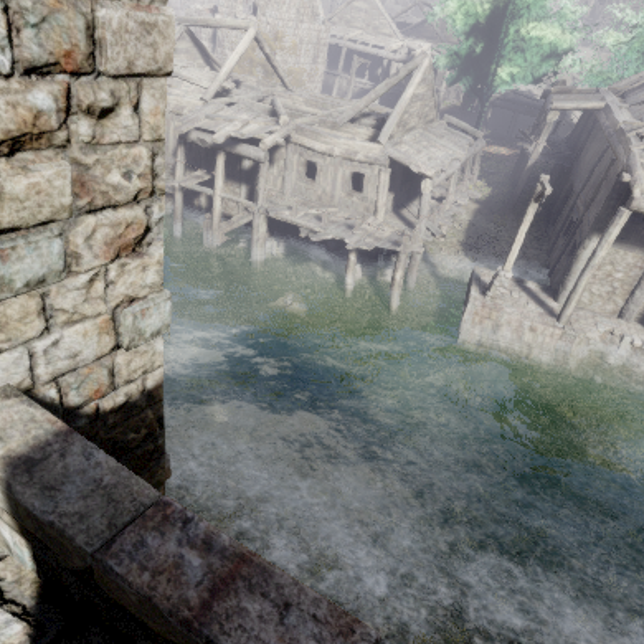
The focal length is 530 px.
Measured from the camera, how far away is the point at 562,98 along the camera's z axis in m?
30.4

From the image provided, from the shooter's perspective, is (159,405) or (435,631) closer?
(159,405)

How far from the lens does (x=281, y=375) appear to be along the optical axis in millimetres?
17970

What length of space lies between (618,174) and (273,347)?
46.0 feet

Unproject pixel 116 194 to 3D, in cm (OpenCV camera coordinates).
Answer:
(-118, -71, 309)

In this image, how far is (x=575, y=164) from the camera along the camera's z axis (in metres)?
29.3

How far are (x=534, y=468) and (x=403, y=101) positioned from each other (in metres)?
16.9

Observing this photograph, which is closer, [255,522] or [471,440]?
[255,522]

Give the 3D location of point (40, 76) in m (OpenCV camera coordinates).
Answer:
(-1.27, -1.08, 2.49)

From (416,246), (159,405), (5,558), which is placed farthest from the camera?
(416,246)

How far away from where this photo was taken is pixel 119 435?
12.8 feet

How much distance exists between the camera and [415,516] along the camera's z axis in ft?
42.5

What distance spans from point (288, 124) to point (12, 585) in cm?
2480

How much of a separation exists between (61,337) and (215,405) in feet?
42.8

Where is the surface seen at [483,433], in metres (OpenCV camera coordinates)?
(5.06, 3.61, 16.66)

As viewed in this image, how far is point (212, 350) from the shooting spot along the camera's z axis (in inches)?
736

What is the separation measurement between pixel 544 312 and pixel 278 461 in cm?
1331

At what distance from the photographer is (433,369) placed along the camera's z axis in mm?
19736

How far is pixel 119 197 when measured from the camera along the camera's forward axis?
10.2ft

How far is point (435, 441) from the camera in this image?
15921mm

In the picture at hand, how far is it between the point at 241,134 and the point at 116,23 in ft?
72.0

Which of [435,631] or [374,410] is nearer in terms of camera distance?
[435,631]

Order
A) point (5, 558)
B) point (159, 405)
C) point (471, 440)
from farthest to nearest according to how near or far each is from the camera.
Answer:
point (471, 440)
point (159, 405)
point (5, 558)
